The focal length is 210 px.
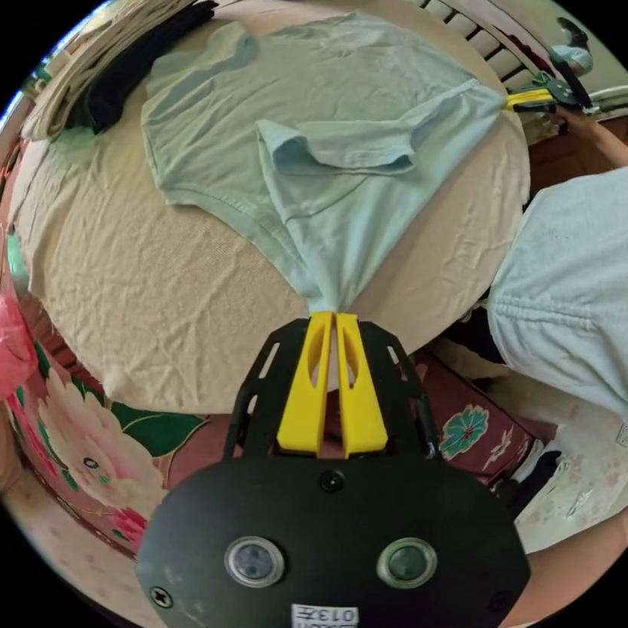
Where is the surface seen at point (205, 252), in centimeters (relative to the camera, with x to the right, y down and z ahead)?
(-10.7, -6.1, 19.2)

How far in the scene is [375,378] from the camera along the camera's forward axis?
80 millimetres

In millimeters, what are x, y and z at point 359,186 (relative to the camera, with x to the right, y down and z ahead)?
(46, -134, 198)

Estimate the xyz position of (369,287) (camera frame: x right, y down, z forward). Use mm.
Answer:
(59, -29, 218)

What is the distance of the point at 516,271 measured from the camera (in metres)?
0.211

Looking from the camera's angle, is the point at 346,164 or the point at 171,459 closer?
the point at 346,164

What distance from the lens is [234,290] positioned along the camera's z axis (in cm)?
20.1

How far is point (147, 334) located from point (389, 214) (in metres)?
0.292

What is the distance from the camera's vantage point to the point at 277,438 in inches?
2.45

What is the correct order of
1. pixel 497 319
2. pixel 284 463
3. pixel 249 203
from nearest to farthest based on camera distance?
1. pixel 284 463
2. pixel 249 203
3. pixel 497 319

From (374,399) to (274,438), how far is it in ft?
0.124

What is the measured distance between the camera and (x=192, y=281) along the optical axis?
0.194 meters

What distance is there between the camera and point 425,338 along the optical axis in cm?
23.8

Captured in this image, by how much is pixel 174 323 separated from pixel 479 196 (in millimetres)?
423

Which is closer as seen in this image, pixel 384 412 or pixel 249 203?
pixel 384 412

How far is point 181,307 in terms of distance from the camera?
195mm

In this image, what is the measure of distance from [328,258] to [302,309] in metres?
0.056

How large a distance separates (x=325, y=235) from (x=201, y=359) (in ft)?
0.587

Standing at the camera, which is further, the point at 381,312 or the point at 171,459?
the point at 171,459

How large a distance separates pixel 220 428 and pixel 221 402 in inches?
5.20

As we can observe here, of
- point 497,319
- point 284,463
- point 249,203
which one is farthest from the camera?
point 497,319

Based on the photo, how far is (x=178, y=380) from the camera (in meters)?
0.203

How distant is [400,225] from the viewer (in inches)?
8.24
